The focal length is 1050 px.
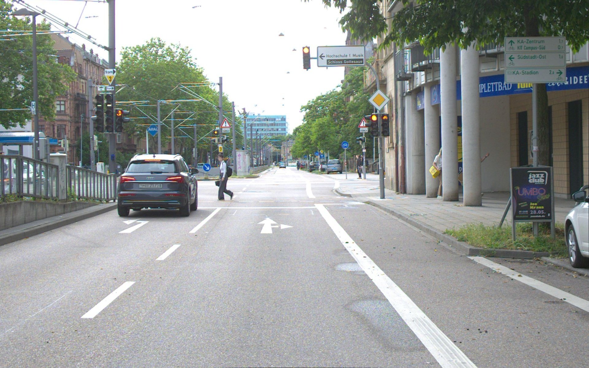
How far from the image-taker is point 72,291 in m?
12.1

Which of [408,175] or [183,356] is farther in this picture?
[408,175]

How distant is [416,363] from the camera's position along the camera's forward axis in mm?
7901

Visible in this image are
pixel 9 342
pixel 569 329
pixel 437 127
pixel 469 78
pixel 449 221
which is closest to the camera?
pixel 9 342

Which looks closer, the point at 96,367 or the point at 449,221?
the point at 96,367

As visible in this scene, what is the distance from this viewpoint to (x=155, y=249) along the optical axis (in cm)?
1767

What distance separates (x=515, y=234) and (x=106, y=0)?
2400cm

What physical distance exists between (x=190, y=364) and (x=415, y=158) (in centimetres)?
3313

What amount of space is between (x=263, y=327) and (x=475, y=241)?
916cm

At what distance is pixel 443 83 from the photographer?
119 feet

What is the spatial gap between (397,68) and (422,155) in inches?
236

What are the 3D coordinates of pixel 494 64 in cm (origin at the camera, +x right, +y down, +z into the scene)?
(607, -346, 3164)

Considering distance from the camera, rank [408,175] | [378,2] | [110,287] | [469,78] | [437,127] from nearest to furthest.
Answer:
[110,287], [378,2], [469,78], [437,127], [408,175]

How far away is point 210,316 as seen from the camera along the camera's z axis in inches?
401

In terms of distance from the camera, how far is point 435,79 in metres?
35.5

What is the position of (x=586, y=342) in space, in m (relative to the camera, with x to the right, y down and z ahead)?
(2.41, 1.32, 8.62)

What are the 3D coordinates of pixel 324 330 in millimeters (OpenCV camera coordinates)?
(280, 1316, 9301)

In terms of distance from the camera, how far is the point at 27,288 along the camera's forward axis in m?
12.2

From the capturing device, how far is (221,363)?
25.7 feet

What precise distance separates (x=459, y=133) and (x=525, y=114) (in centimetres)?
751

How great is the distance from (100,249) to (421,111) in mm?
24212

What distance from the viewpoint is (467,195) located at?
108 ft

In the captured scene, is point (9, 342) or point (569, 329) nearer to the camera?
point (9, 342)
